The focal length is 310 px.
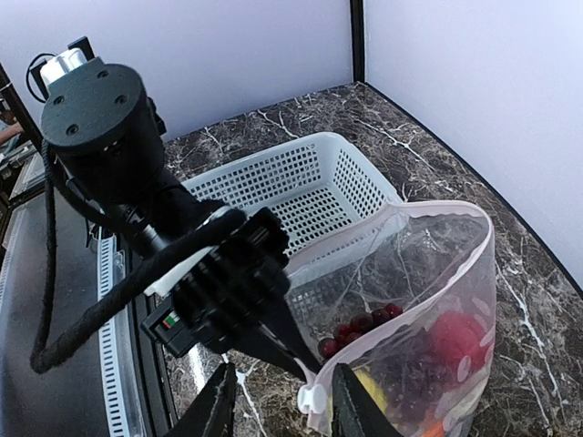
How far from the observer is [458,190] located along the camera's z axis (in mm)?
578

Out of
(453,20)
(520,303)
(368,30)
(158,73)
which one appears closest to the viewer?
(520,303)

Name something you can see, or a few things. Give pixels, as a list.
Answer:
- clear crinkly zip-top bag (427, 299)

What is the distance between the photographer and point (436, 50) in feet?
1.95

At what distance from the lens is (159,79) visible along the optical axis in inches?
29.66

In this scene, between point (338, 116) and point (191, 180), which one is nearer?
point (191, 180)

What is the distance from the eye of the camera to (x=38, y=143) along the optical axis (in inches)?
27.10

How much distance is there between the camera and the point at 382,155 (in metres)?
0.67

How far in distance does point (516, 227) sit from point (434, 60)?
42.4 cm

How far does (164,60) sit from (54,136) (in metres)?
0.75

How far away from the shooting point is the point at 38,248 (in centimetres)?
63.8

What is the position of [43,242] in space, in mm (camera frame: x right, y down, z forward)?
(-626, 61, 649)

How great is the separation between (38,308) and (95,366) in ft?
0.77

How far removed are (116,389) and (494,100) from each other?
2.866 feet

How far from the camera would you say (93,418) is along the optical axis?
0.37 metres

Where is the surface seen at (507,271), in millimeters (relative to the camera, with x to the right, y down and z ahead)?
(394, 92, 445)

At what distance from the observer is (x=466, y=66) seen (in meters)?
0.53

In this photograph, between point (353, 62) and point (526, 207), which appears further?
point (353, 62)
